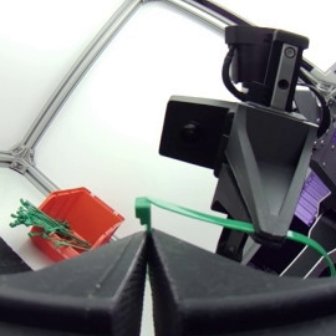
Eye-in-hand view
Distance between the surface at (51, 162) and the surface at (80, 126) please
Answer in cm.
15 centimetres

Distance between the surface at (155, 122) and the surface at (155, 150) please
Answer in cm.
8 centimetres

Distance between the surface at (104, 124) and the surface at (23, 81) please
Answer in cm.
28 centimetres

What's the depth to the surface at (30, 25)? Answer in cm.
58 centimetres

